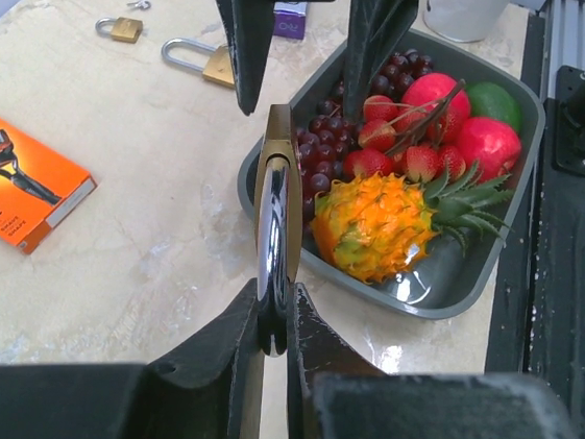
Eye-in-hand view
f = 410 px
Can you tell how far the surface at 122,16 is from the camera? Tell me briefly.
The z-distance from the camera to the surface at 122,16 is 0.573 m.
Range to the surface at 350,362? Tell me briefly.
The surface at 350,362 is at a depth of 0.078 m.
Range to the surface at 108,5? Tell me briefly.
The surface at 108,5 has a depth from the camera of 0.579 m.
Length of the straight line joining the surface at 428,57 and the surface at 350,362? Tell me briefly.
The surface at 428,57 and the surface at 350,362 are 0.532 m apart.
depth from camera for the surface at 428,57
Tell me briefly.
The surface at 428,57 sits 0.524 m from the camera.
